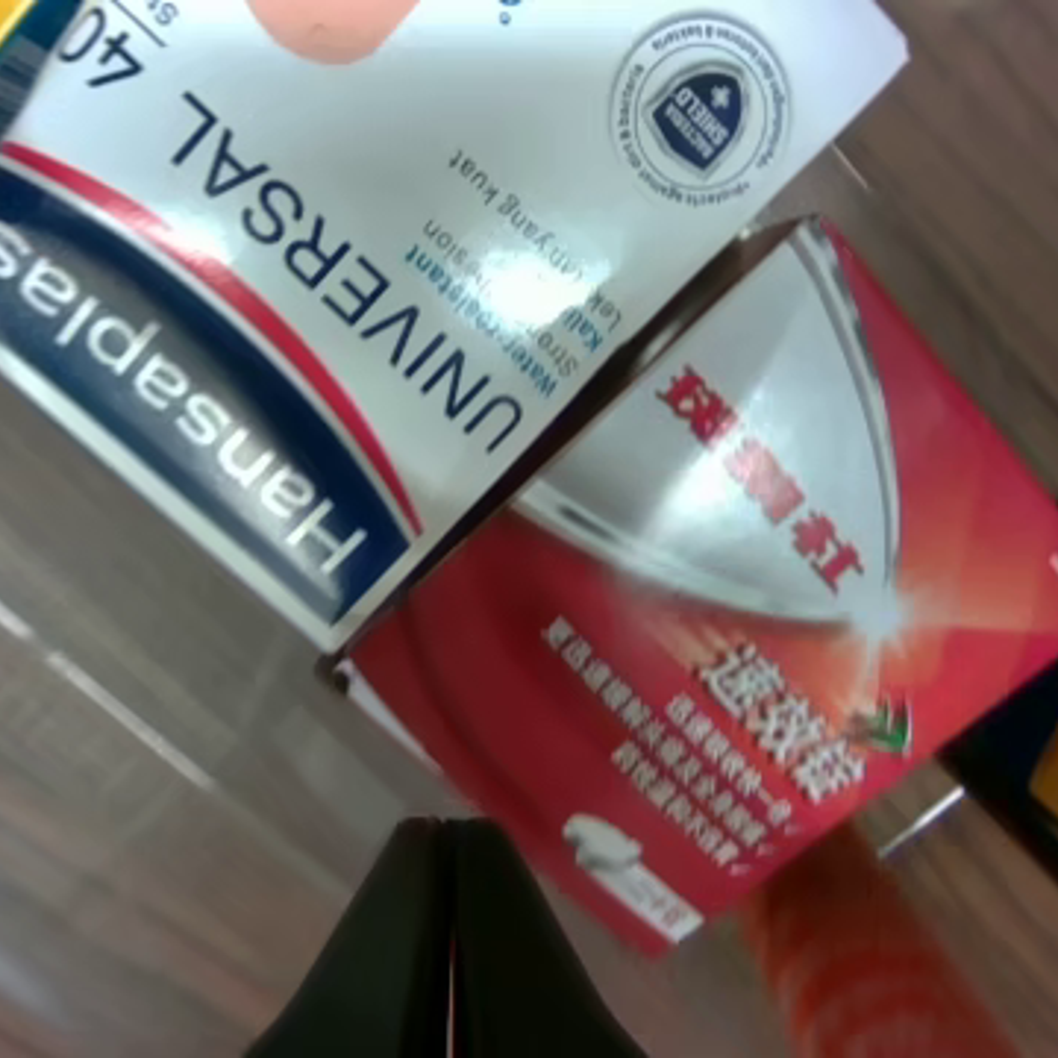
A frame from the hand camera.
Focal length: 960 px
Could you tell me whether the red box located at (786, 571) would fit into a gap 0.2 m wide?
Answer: yes
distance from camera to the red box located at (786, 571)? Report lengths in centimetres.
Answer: Maybe 13.0 cm.
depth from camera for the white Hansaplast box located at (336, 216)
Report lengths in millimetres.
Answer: I'd estimate 115 mm.
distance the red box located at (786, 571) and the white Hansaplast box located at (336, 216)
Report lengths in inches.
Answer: About 3.0 in, straight-line.
